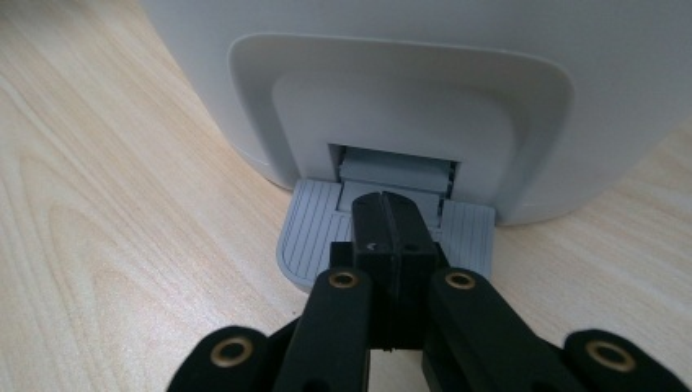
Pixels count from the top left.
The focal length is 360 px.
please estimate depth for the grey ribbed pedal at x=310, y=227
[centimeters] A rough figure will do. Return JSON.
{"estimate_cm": 10}
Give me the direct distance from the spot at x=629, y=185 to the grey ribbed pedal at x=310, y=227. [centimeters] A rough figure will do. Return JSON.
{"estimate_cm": 12}
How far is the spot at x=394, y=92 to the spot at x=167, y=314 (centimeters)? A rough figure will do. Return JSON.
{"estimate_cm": 10}
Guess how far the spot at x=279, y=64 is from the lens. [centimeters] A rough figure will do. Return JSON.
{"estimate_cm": 8}
